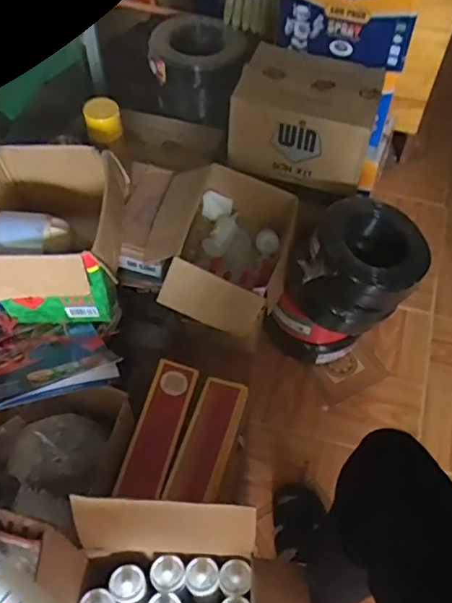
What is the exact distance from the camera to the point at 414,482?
0.60 metres

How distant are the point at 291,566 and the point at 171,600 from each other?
182 mm

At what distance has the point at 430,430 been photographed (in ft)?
3.87

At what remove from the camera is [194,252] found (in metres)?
1.20

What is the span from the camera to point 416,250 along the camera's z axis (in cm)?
109.4

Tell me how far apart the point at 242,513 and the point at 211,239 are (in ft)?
2.07

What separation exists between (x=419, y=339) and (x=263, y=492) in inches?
21.16

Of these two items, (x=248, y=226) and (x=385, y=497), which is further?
(x=248, y=226)

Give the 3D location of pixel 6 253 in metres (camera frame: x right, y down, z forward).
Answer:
(-0.342, -0.073, 0.916)

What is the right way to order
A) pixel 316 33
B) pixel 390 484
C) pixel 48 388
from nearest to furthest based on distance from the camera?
pixel 390 484
pixel 48 388
pixel 316 33

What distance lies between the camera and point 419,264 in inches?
42.35

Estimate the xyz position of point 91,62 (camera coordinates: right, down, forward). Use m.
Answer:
(-0.305, -0.543, 1.352)

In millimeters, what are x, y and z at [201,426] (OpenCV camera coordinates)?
(-43, 220, 986)

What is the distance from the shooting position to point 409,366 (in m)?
1.26

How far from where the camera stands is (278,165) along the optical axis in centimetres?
122.6

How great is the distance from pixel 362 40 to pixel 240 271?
551 millimetres

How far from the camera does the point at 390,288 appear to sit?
1.06 meters

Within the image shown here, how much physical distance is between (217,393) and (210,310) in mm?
160

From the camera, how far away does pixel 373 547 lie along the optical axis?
0.63 metres

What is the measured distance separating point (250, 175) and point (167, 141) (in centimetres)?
26.0

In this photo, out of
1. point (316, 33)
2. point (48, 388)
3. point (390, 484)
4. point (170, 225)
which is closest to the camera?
point (390, 484)

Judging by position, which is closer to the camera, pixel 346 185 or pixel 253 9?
pixel 346 185

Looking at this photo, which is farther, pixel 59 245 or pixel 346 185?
pixel 346 185
